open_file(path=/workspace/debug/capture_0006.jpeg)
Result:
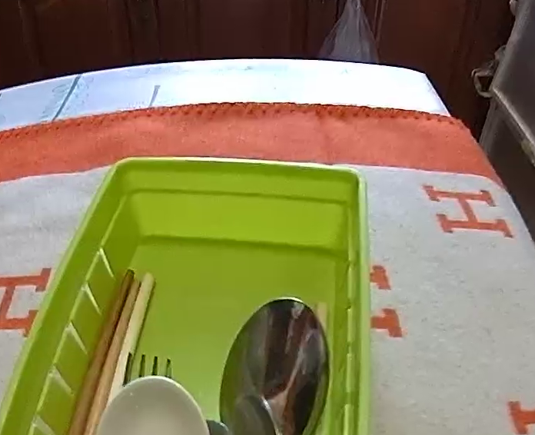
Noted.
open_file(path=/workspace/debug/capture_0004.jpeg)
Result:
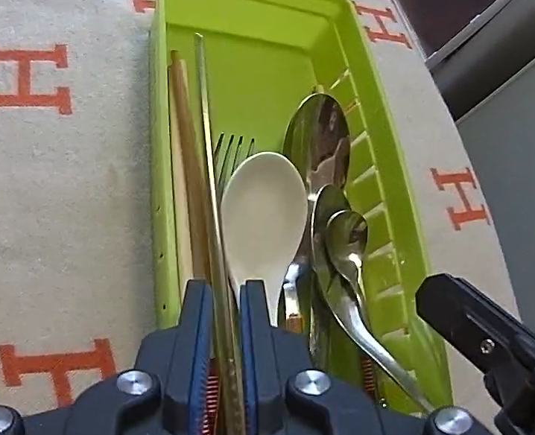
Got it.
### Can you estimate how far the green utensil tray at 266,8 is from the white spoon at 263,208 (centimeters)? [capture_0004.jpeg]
12.5

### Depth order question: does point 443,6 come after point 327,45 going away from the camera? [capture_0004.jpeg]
yes

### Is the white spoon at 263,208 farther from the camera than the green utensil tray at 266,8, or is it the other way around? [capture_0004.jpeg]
green utensil tray

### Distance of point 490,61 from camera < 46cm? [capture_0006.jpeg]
no

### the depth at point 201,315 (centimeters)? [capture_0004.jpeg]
10.3

